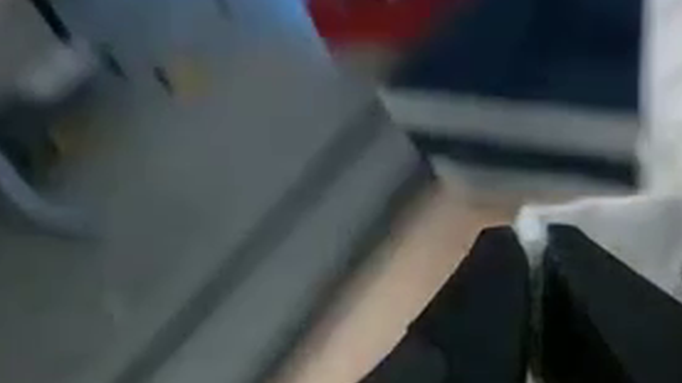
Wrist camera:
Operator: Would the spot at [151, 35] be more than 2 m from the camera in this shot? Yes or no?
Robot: yes
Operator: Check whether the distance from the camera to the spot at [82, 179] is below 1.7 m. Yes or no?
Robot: no
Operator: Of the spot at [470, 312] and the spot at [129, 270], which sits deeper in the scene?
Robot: the spot at [129, 270]
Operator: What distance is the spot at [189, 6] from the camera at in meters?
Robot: 3.95 m
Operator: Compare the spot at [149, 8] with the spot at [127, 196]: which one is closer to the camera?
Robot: the spot at [127, 196]
